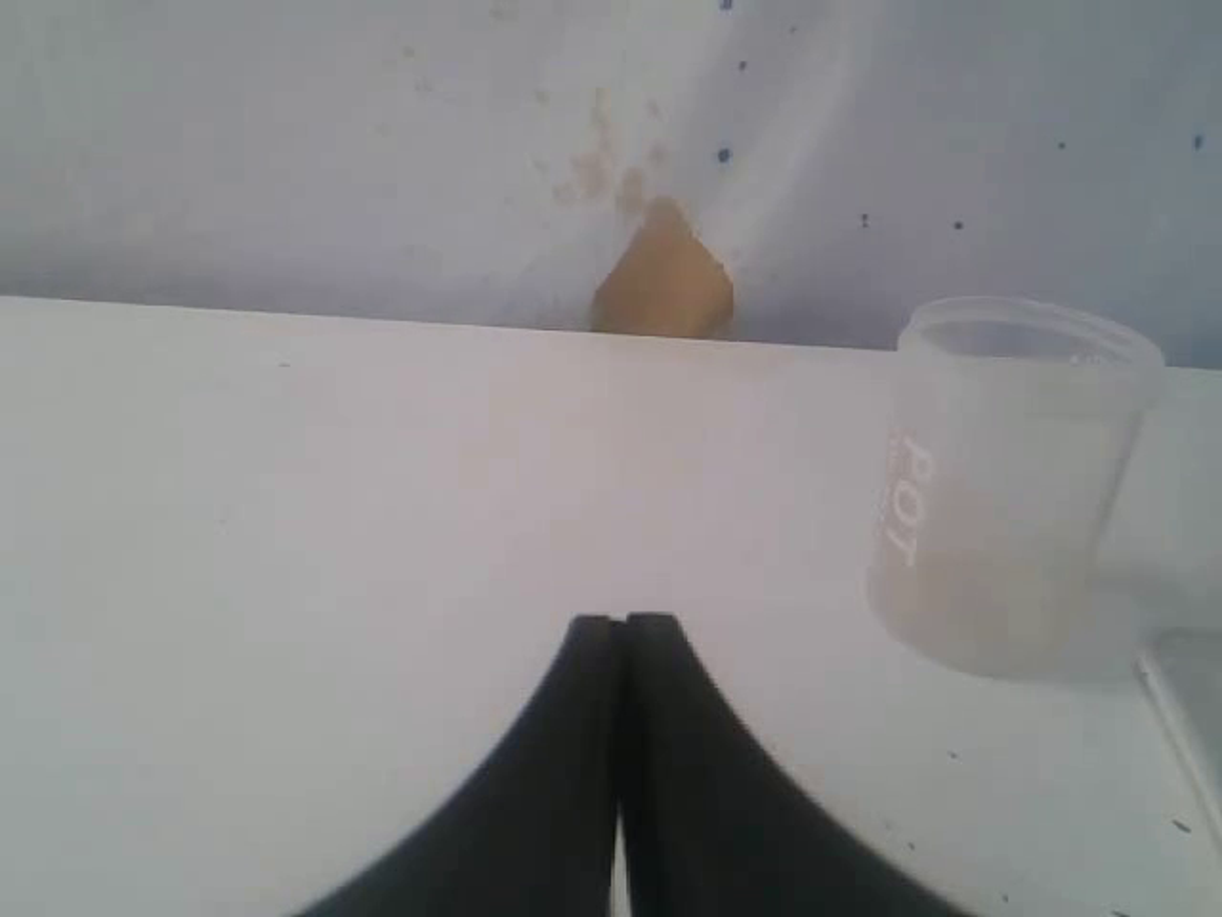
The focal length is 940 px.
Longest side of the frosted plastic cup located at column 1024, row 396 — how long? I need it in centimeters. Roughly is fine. 15 centimetres or so.
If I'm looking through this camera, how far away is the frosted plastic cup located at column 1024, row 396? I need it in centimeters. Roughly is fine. I'd estimate 34 centimetres.
